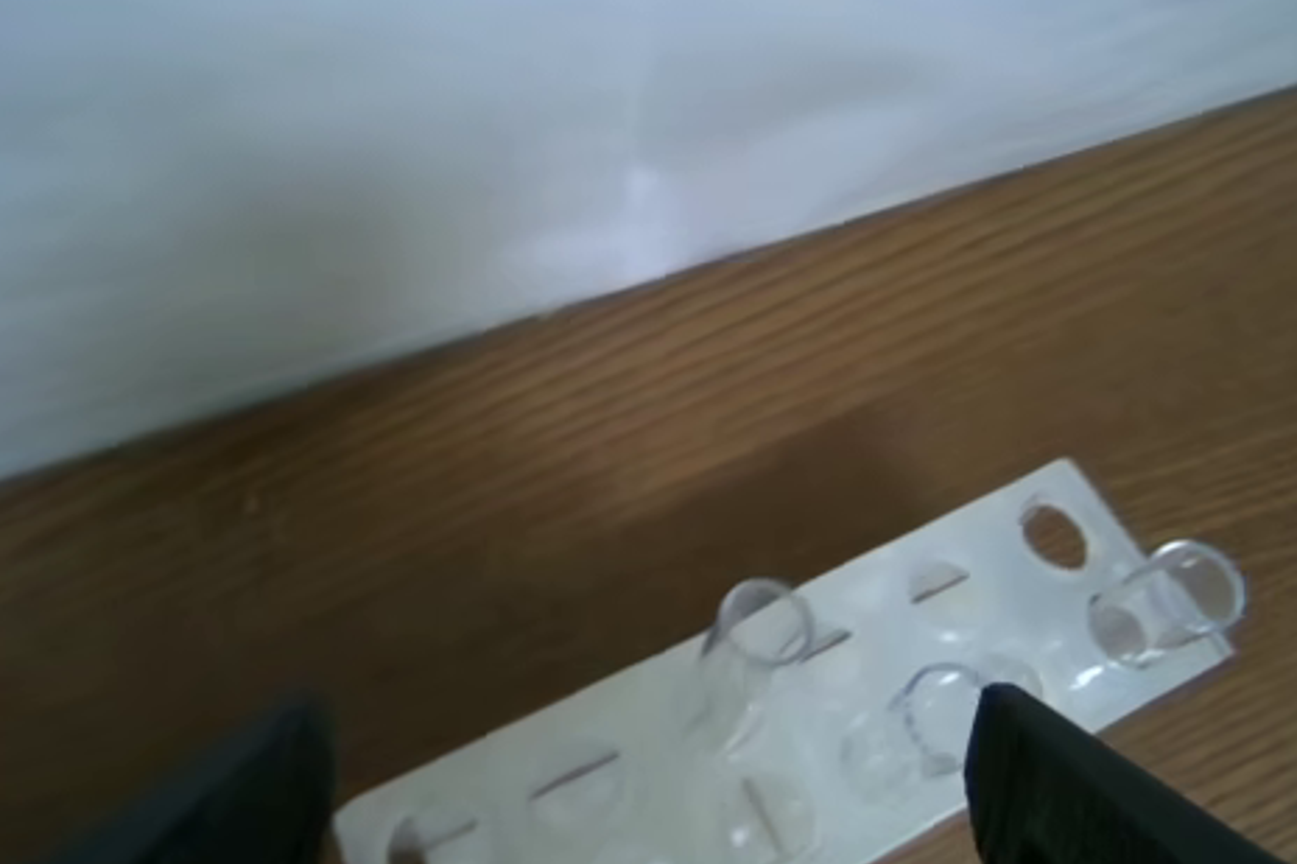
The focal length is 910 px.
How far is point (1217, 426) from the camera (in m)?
0.321
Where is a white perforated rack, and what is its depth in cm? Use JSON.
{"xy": [574, 806], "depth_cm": 17.2}
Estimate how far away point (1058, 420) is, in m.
0.320
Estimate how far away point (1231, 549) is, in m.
0.299
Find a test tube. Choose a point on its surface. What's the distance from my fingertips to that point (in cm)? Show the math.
Where the fingertips would meet: at (649, 739), depth ≈ 9.7 cm
Test tube: at (1172, 602), depth ≈ 18.3 cm
Forward = object depth − fingertip depth = 18.3 − 9.7 = 8.6 cm
Right of the fingertips ≈ 10.7 cm
Down from the fingertips ≈ 0.4 cm
Straight-line distance = √(forward² + right² + down²) = √(8.6² + 10.7² + 0.4²) = 13.7 cm
